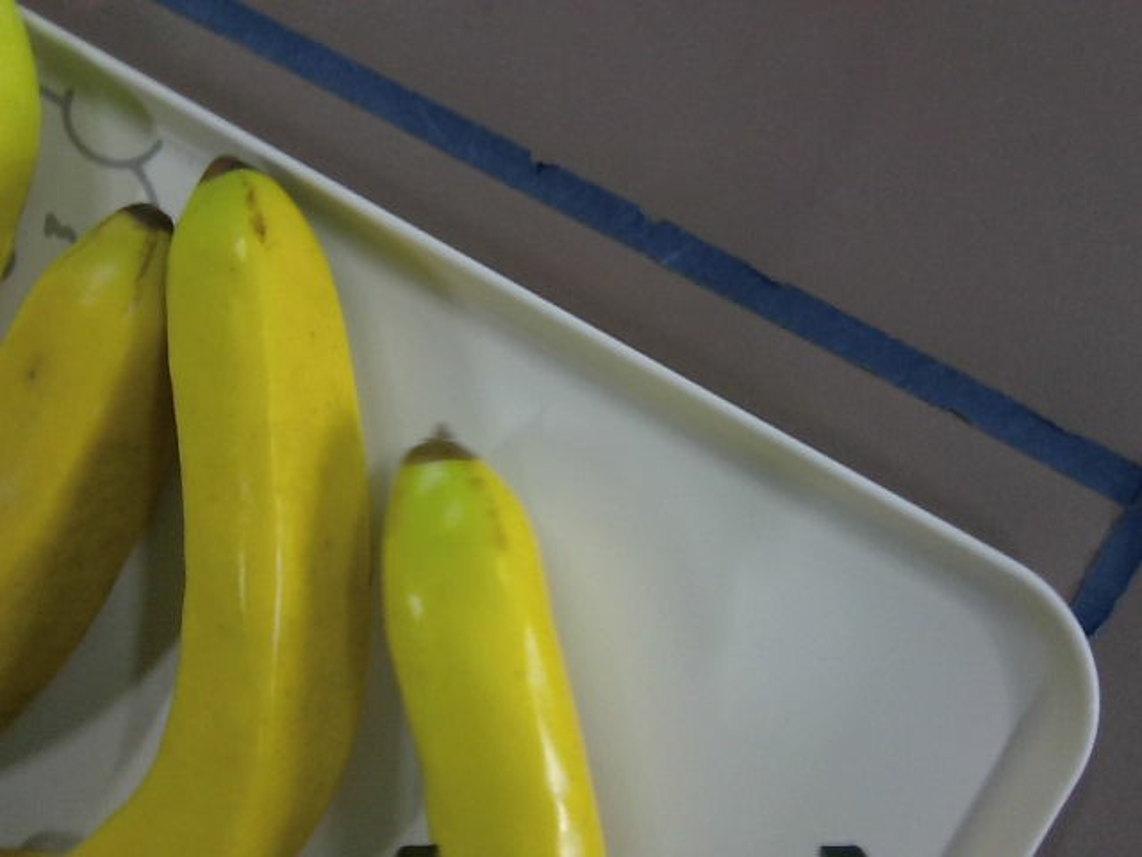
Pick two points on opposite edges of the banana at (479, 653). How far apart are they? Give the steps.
True size ~ 3.3 cm
Edge pixels: (396, 672), (555, 637)
Apparent size = sqrt((555 - 396)**2 + (672 - 637)**2) = 163 px
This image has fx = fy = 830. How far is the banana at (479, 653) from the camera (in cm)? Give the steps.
Depth = focal length * true size / apparent size = 830 * 3.3 / 163 = 16.8 cm
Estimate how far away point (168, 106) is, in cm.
21.0
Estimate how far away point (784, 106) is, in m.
0.20
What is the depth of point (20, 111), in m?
0.20
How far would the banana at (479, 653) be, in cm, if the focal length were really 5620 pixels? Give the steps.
Depth = focal length * true size / apparent size = 5620 * 3.3 / 163 = 113.8 cm
